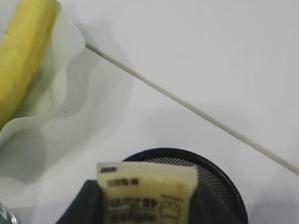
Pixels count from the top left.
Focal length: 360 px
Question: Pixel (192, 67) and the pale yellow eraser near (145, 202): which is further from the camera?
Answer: pixel (192, 67)

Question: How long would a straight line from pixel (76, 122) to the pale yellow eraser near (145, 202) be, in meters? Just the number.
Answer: 0.260

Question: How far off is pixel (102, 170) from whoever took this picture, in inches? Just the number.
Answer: 4.5

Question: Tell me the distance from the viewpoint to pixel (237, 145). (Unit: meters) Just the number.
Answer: 0.333

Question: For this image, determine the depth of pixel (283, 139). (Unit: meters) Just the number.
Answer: 0.335

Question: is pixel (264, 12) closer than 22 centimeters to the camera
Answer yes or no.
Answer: no

